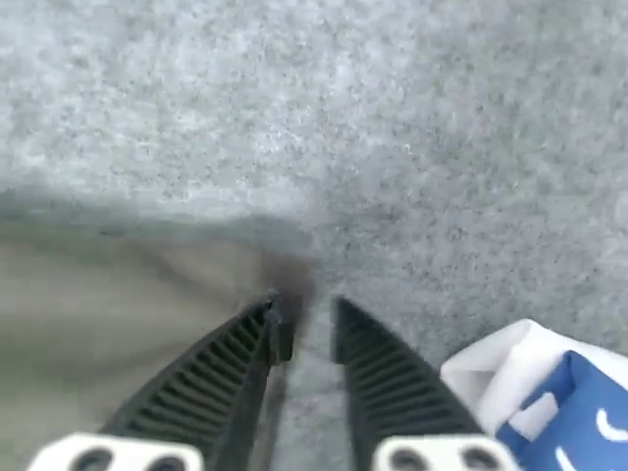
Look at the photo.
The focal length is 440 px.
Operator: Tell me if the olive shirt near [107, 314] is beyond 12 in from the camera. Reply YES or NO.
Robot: NO
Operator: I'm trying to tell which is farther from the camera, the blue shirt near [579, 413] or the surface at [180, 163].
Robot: surface at [180, 163]
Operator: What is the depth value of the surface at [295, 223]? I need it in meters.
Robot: 0.135
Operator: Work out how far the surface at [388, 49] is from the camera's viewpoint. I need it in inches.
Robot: 5.0
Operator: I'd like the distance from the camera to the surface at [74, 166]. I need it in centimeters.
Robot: 12.8
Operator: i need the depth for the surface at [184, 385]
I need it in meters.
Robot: 0.092
